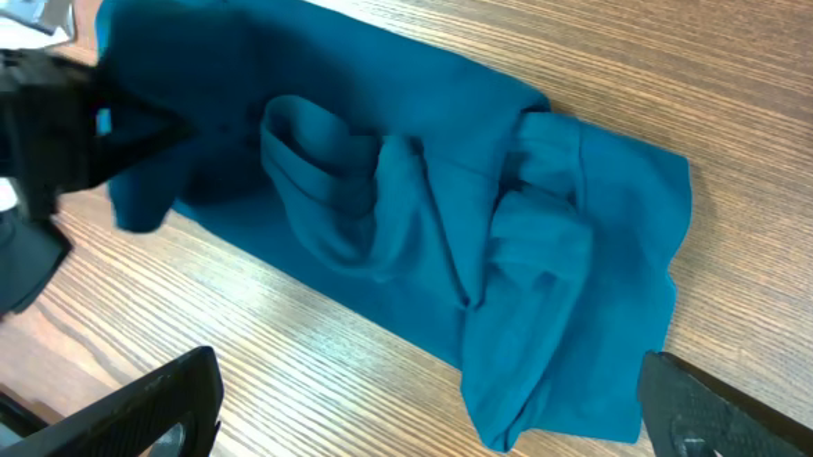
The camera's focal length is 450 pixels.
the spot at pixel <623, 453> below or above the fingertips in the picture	Below.
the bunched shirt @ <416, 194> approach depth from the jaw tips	0.177 m.
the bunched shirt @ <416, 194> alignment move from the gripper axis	Left 0.015 m and down 0.034 m.
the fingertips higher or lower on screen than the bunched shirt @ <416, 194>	Lower.
